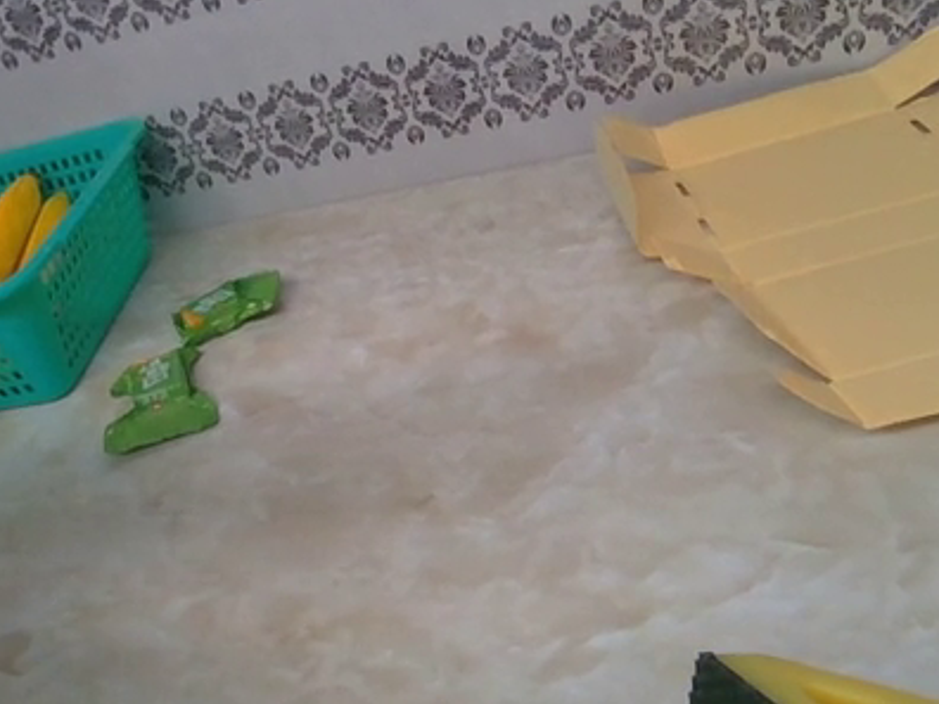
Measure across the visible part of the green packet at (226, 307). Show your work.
Physical size ≈ 7.8 cm
Edge pixels: (176, 331), (282, 281)
Apparent size = √((282 - 176)² + (331 - 281)²) = 117 px
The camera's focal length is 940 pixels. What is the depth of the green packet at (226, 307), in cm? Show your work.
Depth = focal length · physical size / apparent size = 940 · 7.8 / 117 = 62.7 cm
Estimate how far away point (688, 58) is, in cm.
63.0
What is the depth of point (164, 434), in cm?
54.9
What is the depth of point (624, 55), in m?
0.637
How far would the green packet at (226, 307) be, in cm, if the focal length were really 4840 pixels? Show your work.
Depth = focal length · physical size / apparent size = 4840 · 7.8 / 117 = 322.7 cm
